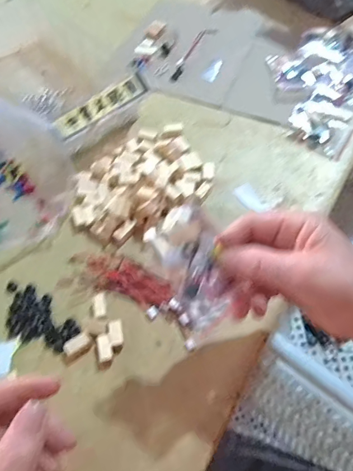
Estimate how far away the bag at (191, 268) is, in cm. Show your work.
Edge pixels: (169, 211), (219, 320)
Actual size ≈ 8.3 cm
Size in the image = √((219 − 169)² + (320 − 211)²) = 120 px
Focal length ≈ 410 px
Depth = focal length × actual size ÷ size in the image = 410 × 8.3 ÷ 120 = 28.4 cm
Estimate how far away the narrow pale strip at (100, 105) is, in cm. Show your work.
Edge pixels: (57, 130), (143, 81)
Actual size ≈ 10.4 cm
Size in the image = √((143 − 57)² + (130 − 81)²) = 99 px
Depth = focal length × actual size ÷ size in the image = 410 × 10.4 ÷ 99 = 43.1 cm
